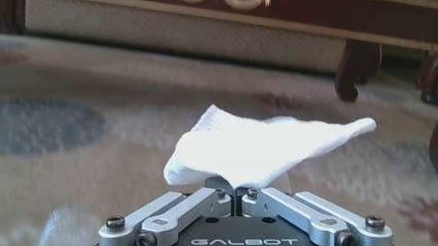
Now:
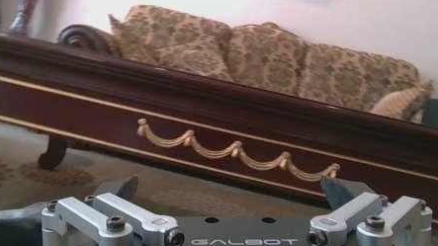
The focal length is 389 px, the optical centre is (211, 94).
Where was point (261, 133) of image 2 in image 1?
out of view
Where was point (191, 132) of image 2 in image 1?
out of view
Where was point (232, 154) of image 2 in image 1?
out of view
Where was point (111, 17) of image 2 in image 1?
out of view
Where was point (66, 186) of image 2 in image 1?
out of view
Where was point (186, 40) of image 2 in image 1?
out of view
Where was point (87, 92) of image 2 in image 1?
out of view
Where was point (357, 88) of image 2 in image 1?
out of view
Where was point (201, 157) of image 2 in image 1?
out of view
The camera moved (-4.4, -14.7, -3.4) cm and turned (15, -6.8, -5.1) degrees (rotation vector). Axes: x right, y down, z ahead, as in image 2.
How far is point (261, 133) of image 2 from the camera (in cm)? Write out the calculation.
Match in image 1: out of view, so can't triangulate
Estimated depth ≈ 85.7 cm
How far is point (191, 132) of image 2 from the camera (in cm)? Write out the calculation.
Match in image 1: out of view, so can't triangulate
Estimated depth ≈ 87.2 cm
